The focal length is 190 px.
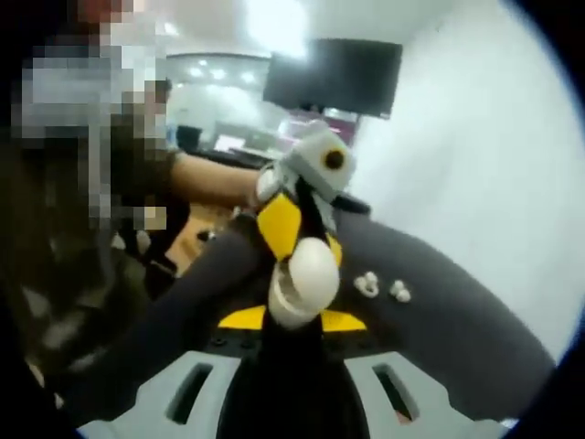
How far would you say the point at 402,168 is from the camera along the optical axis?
1.012 m

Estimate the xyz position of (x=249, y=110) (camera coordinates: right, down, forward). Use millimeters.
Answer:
(-583, -1508, 2301)

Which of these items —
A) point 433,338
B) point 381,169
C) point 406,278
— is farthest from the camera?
point 381,169

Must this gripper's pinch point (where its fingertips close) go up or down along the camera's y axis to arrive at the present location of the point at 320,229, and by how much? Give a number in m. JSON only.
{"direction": "up", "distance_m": 0.047}

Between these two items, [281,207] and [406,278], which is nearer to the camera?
[281,207]

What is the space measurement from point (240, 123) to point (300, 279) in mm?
2707

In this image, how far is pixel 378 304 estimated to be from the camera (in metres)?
0.177

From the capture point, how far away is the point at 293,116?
0.820 m

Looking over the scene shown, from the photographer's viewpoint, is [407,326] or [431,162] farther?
[431,162]

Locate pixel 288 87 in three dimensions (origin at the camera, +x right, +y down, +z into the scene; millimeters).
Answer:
(-21, -632, 764)

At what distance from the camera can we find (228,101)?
2249mm

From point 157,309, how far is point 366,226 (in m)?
0.568

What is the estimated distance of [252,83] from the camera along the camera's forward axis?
7.210ft

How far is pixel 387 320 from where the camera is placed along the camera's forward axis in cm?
15.1

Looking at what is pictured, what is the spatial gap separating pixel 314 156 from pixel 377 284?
0.565 ft

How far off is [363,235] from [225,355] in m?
0.429

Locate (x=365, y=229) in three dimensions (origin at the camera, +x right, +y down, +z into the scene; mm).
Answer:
(205, 24, 523)

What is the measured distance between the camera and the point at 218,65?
2.047 metres

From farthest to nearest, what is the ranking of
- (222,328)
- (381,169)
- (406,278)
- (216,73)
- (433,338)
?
1. (216,73)
2. (381,169)
3. (406,278)
4. (433,338)
5. (222,328)

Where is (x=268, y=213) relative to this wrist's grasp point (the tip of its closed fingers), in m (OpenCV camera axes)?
(-0.028, -0.060, 0.003)

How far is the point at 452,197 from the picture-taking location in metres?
0.602

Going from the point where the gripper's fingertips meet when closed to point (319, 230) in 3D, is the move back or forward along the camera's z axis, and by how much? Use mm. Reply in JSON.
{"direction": "forward", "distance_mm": 52}

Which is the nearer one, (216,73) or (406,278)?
(406,278)

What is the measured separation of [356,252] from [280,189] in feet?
0.699

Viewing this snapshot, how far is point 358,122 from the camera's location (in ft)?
6.345

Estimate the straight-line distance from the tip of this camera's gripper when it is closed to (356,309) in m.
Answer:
0.063

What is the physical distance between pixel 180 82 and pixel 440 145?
10.815ft
